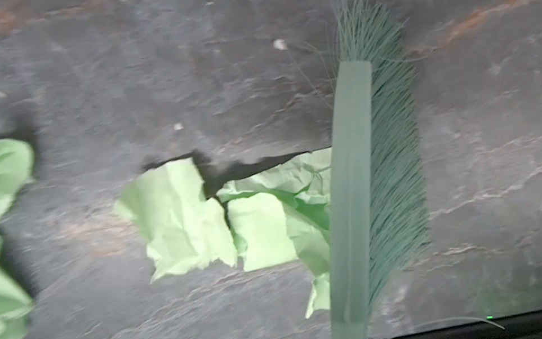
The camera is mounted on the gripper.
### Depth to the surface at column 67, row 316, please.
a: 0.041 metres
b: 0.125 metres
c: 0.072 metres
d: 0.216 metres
d

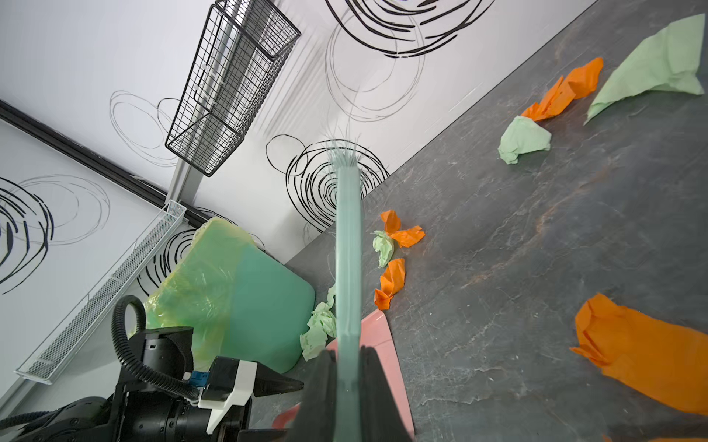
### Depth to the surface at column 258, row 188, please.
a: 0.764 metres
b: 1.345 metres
a

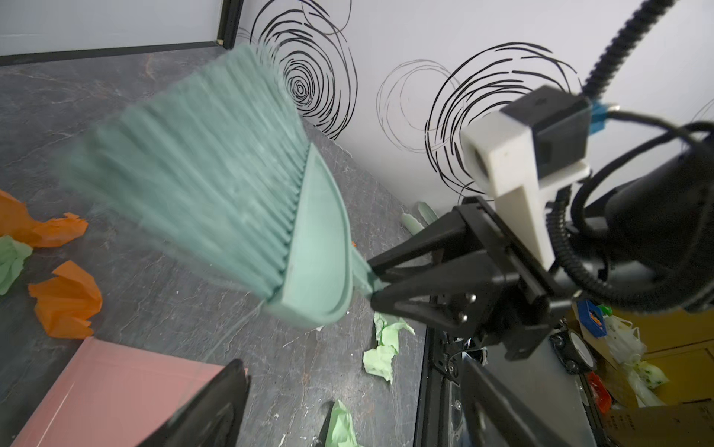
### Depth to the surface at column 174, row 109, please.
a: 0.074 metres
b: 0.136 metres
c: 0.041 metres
a

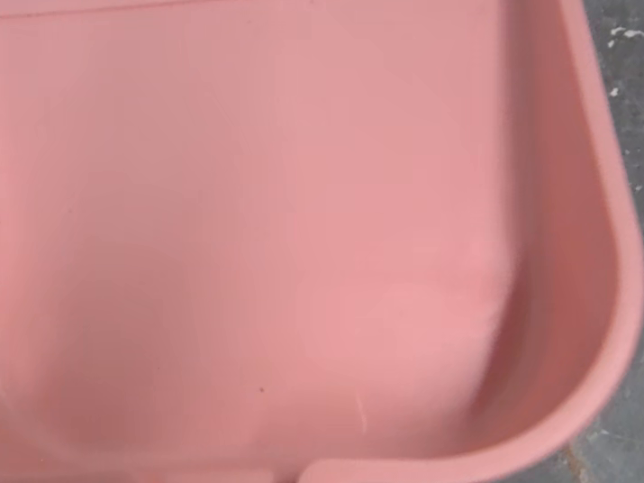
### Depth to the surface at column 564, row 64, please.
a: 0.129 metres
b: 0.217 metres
a

